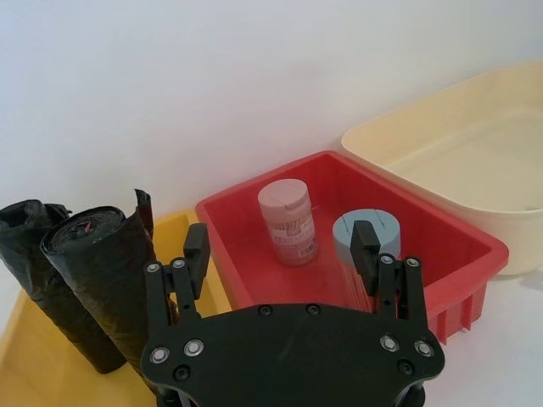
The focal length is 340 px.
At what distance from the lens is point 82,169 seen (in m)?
0.327

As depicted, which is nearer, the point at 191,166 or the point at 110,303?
the point at 110,303

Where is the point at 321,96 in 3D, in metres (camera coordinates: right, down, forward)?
(0.065, -0.140, 0.431)

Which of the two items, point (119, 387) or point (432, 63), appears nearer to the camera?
point (119, 387)

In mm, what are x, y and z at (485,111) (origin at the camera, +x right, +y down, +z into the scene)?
(357, -154, 549)

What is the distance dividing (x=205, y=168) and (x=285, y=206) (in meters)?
0.118

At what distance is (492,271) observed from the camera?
0.749 feet

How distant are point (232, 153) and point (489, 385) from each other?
32.1cm

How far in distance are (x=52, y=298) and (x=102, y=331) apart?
0.052 meters

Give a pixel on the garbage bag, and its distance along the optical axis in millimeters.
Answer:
(34, 263), 234 millimeters

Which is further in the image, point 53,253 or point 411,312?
point 53,253

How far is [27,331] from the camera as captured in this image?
0.975ft

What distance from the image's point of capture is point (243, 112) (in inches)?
15.32

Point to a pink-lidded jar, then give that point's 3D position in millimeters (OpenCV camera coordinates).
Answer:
[287, 216], at (16, 12, 332)

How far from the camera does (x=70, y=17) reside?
283 mm

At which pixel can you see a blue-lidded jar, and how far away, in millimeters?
(339, 245), 263 millimeters

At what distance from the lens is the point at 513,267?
0.949 ft

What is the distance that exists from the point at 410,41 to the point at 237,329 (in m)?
0.489

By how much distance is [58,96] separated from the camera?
0.297 meters

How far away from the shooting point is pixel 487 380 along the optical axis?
234mm
